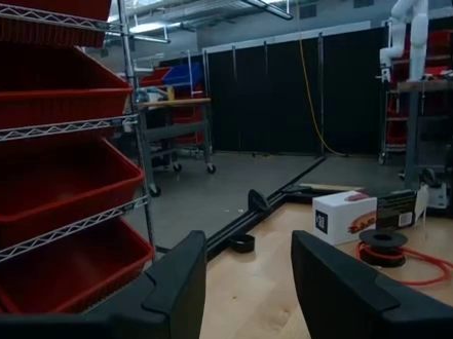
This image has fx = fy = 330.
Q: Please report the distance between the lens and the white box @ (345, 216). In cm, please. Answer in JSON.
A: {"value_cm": 55.7}
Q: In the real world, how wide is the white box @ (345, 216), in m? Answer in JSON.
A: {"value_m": 0.107}
